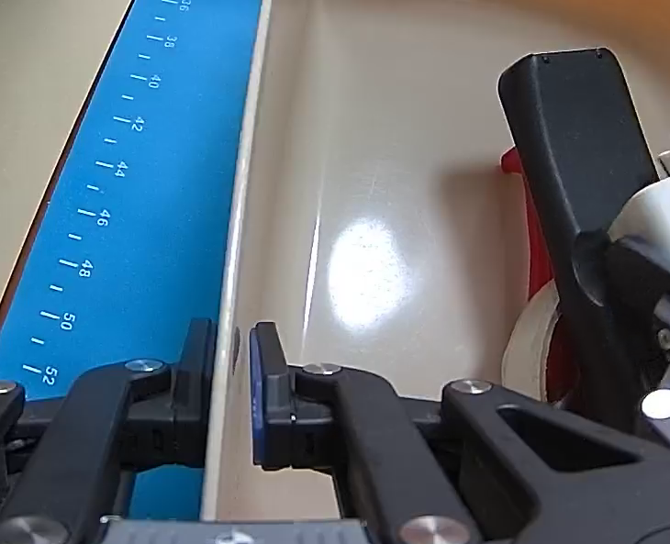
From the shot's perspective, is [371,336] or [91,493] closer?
[91,493]

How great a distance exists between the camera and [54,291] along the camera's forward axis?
0.222 m

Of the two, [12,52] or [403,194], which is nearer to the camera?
[403,194]

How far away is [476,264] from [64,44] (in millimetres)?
688

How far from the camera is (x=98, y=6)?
0.775 m

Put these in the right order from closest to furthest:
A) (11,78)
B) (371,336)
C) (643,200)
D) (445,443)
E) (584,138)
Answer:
(445,443) < (643,200) < (584,138) < (371,336) < (11,78)

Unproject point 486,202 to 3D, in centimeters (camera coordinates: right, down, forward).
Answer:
(5.7, -2.5, 25.2)

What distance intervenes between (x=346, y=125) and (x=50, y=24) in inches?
26.18

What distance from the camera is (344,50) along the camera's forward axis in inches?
10.37

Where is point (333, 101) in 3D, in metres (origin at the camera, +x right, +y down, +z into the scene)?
(0.000, -0.065, 0.255)

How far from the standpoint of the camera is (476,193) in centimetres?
25.2

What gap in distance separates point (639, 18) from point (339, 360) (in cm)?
20.5

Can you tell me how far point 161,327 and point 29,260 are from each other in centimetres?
5.3

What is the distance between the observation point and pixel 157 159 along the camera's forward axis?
242mm

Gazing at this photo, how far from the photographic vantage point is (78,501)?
0.065 meters

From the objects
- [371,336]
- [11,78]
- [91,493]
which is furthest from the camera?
[11,78]

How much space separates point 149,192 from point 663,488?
20.5 cm

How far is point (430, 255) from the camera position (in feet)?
0.794

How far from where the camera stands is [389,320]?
0.763ft

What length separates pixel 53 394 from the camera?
0.693 ft

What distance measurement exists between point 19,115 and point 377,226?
2.049 feet

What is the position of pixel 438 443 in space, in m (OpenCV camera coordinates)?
(0.014, 0.024, 0.092)

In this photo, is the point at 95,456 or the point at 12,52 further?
the point at 12,52
